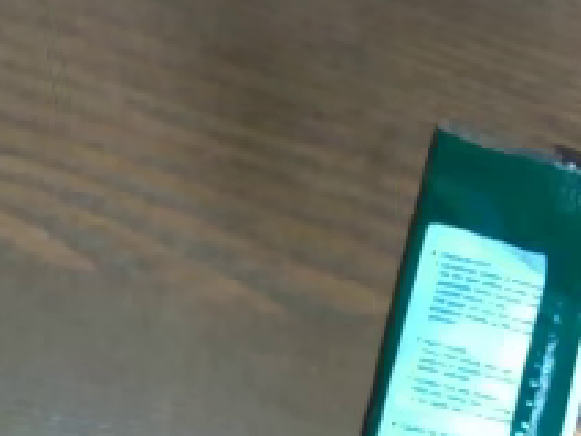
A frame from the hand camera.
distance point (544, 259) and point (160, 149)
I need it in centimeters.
About 16.2cm.

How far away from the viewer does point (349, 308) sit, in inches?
About 14.1in.

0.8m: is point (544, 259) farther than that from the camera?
No.

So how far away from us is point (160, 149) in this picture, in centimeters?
About 36.1cm.

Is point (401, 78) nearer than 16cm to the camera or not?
No.

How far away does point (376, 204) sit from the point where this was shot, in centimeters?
About 36.6cm.

